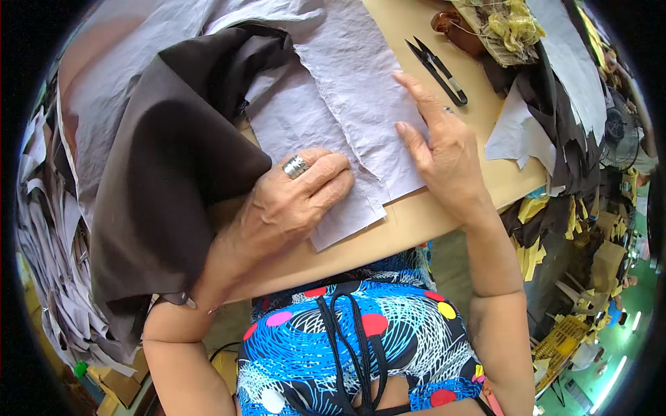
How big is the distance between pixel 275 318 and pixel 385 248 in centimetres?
13.6

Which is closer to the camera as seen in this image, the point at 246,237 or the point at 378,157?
the point at 246,237

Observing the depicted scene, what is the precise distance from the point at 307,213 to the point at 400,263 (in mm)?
179

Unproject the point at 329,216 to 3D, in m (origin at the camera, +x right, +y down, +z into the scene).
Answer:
(-0.011, -0.002, 0.206)

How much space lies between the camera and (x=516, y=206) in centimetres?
58.5

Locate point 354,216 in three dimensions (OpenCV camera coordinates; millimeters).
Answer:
(14, -2, 206)

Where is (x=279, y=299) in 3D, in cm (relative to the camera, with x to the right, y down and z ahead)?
(-8.3, 11.0, 26.4)

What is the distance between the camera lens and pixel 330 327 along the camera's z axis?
167mm

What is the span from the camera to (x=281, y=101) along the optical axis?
0.576ft

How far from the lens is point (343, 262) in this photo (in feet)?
0.73

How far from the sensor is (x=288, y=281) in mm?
224

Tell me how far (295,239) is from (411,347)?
139 millimetres

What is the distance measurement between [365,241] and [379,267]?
2.82 inches

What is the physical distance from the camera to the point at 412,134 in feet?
0.56

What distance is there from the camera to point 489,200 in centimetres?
17.2

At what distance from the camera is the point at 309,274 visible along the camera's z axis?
22.4cm

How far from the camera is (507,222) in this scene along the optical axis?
2.102ft

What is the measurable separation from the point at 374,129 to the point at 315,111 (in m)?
0.06

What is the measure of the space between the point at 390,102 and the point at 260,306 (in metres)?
0.32
